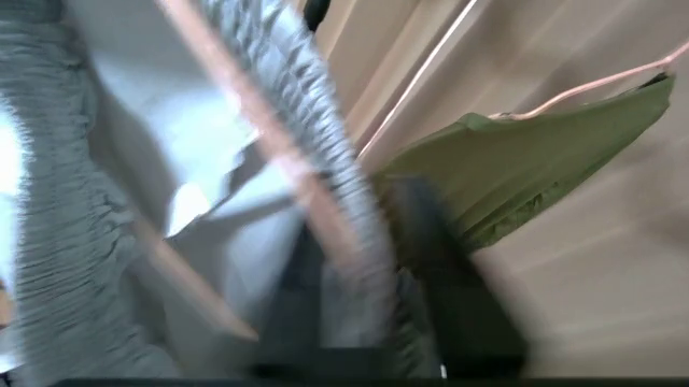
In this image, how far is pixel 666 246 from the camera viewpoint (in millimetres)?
547

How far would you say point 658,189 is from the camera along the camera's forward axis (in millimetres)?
519

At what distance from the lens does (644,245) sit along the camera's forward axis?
56.8 cm

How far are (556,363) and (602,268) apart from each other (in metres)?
0.315

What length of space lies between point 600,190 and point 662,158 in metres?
0.094

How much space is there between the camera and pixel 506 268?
774 mm

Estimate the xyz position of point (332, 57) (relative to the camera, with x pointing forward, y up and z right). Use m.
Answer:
(0.727, 0.283, -0.020)

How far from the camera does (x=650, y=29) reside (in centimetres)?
44.1

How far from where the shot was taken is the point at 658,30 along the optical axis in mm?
437

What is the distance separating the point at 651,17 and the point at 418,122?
0.380 metres

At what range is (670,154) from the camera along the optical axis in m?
0.490

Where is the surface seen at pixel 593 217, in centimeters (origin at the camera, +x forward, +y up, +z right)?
(60.1, -4.0, 43.2)

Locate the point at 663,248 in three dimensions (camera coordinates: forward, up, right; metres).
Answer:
(0.552, -0.086, 0.508)

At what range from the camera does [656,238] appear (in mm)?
552

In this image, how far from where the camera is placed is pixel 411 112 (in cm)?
72.0
